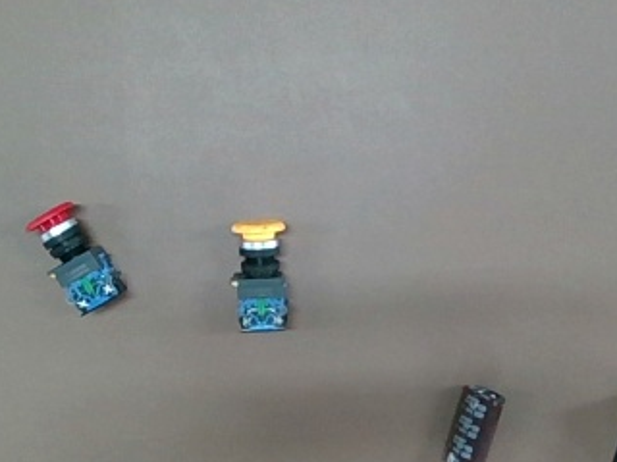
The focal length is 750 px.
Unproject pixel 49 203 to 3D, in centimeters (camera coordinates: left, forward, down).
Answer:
(19.3, 56.5, -2.0)

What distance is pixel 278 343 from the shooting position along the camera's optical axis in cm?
57.1

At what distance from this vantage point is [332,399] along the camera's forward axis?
22.59 inches

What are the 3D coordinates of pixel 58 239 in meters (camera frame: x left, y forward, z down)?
(0.178, 0.540, 0.007)

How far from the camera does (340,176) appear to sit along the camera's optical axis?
0.56 meters

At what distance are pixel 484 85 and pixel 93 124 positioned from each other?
0.952ft

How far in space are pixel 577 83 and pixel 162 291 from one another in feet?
1.14

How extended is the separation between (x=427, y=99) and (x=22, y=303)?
0.34 meters

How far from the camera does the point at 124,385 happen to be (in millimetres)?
576

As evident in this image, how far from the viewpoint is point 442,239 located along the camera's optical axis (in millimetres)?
562

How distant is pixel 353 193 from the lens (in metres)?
0.56

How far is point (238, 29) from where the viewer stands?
0.55 m

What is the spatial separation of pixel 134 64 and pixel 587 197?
35.1cm

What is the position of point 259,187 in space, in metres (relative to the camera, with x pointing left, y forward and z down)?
(0.036, 0.561, -0.032)

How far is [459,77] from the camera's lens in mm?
552

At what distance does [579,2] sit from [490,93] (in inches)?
3.60

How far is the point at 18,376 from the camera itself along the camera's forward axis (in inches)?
22.70

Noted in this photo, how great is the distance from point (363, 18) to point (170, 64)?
0.14m
